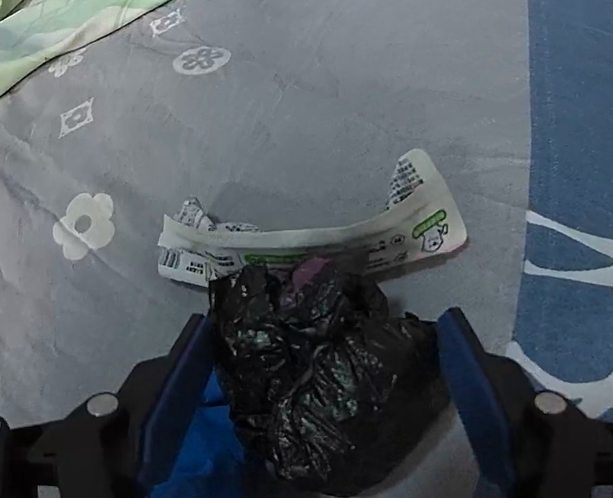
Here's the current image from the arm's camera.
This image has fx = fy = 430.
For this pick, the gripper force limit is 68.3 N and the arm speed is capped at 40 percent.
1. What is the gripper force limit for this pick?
68.3 N
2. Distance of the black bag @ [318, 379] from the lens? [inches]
4.4 inches
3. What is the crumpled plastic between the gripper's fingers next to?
It is next to a curved, mostly white strip with printing on it.
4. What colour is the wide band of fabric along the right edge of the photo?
Blue with white lines
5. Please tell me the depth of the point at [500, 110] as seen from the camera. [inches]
7.6 inches
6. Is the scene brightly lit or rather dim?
The scene is rather dim, with muted light.
